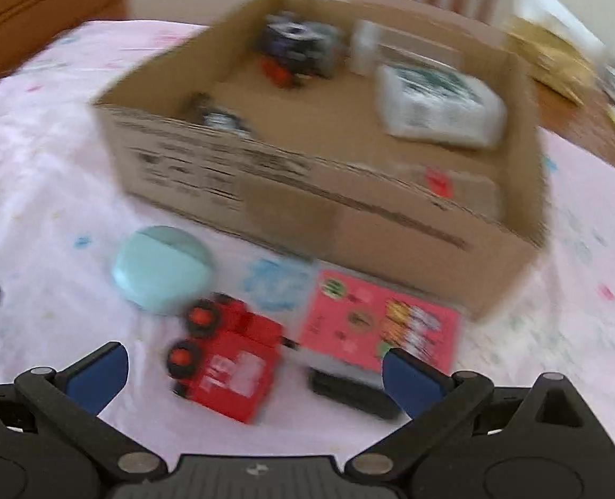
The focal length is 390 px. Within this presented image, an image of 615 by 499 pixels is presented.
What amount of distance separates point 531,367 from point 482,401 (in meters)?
0.160

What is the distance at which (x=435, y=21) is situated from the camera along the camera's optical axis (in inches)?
19.51

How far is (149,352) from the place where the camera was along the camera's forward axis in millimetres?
190

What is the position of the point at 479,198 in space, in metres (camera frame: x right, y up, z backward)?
(0.091, 0.027, -0.193)

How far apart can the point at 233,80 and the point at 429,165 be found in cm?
17.9

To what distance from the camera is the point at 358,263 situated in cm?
20.7

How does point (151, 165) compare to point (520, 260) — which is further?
point (151, 165)

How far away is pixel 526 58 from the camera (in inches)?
16.24

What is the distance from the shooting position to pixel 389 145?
27.6 cm

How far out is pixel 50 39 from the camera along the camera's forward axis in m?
0.464

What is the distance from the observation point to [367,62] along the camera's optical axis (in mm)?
318

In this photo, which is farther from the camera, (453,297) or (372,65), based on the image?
(372,65)

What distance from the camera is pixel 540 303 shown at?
8.97 inches

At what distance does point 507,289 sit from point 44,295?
258 mm

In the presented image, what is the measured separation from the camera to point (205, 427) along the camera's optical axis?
0.172 meters

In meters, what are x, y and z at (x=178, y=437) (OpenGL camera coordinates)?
(-0.060, -0.091, -0.168)

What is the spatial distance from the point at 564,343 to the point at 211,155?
240mm

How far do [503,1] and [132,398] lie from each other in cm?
133.7

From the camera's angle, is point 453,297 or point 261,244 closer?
point 453,297

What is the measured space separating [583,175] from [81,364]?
41.5cm

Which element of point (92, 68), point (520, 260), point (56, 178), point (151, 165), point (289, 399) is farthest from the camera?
point (92, 68)

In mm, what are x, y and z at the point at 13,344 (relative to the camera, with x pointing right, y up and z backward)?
(-169, -56, -179)

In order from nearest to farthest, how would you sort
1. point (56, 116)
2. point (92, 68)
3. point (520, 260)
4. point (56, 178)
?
point (520, 260) → point (56, 178) → point (56, 116) → point (92, 68)
